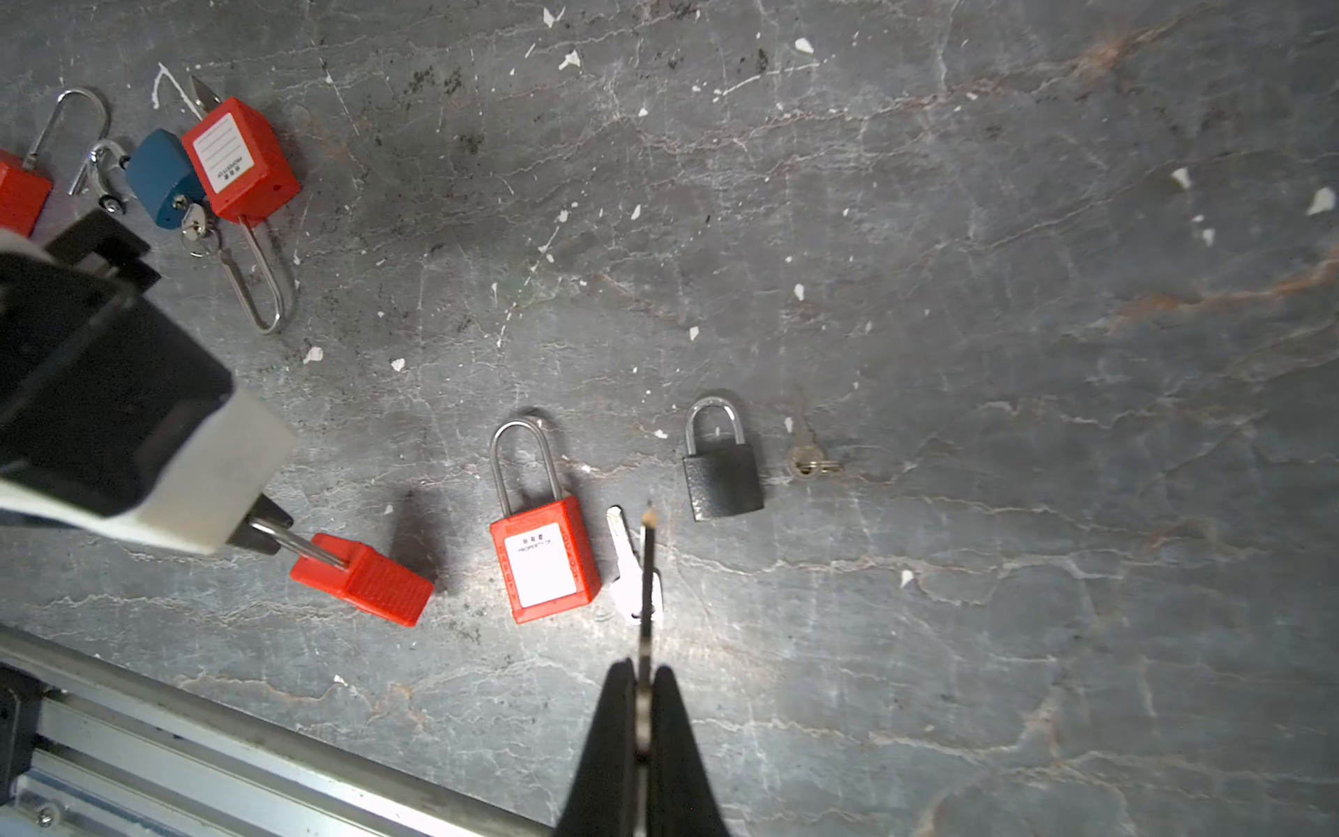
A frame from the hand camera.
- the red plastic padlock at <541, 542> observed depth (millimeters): 213
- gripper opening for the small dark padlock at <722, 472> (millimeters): 30
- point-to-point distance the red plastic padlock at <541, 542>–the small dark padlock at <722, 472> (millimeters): 87
